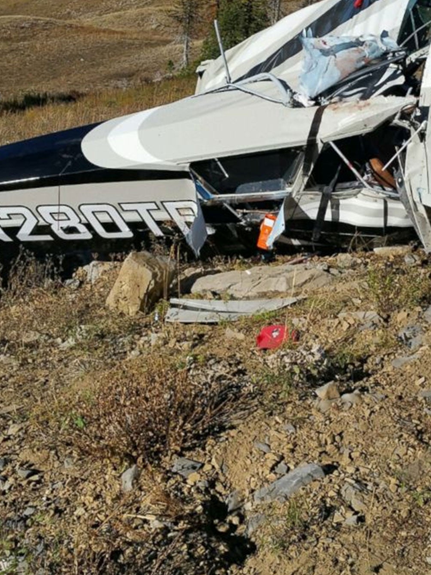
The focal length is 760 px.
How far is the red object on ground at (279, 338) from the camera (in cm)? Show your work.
Edges: (255, 338), (297, 334)
True span ~ 30.6 cm
Span in the image = sqrt((297 - 255)**2 + (338 - 334)**2) = 42 px
Distance from the camera = focal length * true span / span in the image = 760 * 30.6 / 42 = 553.7 cm
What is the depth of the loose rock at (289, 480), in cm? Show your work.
Edges: (256, 502), (320, 466)
True span ~ 38.5 cm
Span in the image = sqrt((320 - 256)**2 + (502 - 466)**2) = 73 px
Distance from the camera = focal length * true span / span in the image = 760 * 38.5 / 73 = 400.8 cm
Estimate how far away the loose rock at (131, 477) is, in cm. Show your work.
Edges: (135, 464), (123, 491)
True span ~ 16.4 cm
Span in the image = sqrt((135 - 123)**2 + (491 - 464)**2) = 30 px
Distance from the camera = focal length * true span / span in the image = 760 * 16.4 / 30 = 415.5 cm
